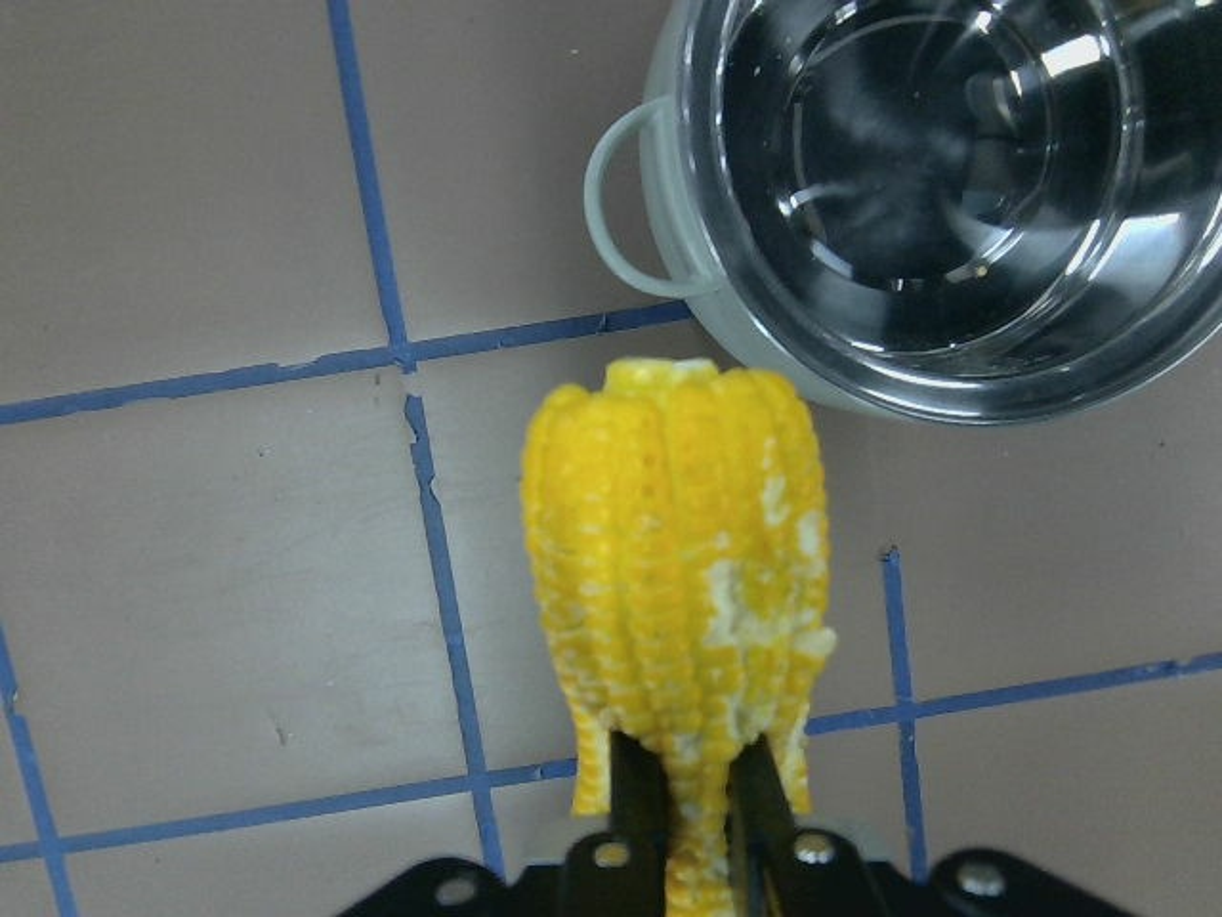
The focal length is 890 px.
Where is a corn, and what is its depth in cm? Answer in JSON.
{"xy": [676, 520], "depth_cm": 13.3}
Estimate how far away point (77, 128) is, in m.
0.426
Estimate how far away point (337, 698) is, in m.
0.479
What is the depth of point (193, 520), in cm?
46.0
